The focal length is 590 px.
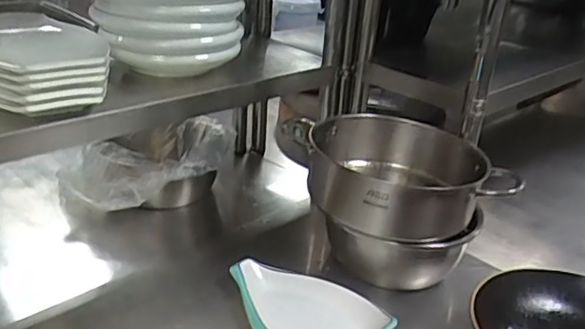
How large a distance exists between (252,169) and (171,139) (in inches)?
7.61

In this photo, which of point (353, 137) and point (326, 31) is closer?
point (353, 137)

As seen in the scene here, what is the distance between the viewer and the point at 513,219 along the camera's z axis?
125.1cm

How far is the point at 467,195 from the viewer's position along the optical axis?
2.932ft

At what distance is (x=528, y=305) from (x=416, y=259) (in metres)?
0.17

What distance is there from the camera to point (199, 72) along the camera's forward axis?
1014 mm

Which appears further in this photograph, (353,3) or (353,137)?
(353,3)

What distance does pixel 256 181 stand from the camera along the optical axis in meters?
1.29

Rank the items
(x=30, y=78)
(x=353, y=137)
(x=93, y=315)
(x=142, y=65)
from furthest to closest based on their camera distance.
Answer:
1. (x=353, y=137)
2. (x=142, y=65)
3. (x=93, y=315)
4. (x=30, y=78)

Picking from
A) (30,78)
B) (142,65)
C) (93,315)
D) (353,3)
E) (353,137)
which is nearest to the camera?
(30,78)

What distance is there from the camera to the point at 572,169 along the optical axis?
5.152 feet

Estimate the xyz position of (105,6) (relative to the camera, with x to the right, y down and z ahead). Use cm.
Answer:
(-30.5, -25.8, 96.2)

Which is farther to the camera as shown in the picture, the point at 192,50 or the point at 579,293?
the point at 192,50

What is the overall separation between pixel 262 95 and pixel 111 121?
0.33 metres

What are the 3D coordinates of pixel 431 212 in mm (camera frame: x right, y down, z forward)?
(201, 70, 854)

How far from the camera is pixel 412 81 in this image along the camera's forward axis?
1.14 m

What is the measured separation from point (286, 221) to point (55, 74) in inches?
21.28

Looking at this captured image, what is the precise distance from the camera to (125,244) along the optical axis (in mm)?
1122

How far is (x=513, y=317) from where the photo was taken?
867 mm

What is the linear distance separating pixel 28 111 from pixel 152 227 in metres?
0.43

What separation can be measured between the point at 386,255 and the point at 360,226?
0.192ft

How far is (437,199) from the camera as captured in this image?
843 mm

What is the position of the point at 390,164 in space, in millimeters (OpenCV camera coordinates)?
(190, 1, 1140)
